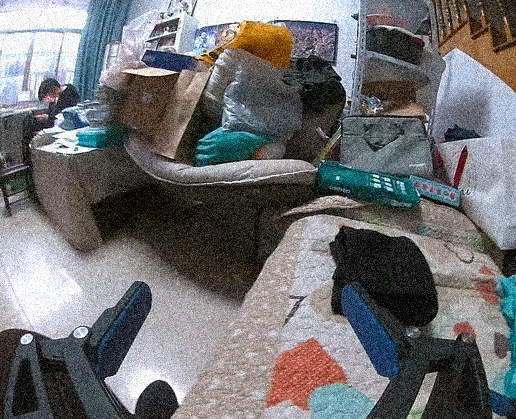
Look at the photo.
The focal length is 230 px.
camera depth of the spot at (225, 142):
0.64 m.
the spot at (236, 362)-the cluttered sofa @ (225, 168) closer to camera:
The spot at (236, 362).
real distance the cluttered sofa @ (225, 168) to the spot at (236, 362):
0.50 m.
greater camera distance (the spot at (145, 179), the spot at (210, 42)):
The spot at (210, 42).
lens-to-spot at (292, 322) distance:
0.27 m.
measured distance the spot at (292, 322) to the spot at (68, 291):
0.81 m.
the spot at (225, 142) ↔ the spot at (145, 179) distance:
0.68 m.
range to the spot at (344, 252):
0.34 m.
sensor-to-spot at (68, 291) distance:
0.57 m.
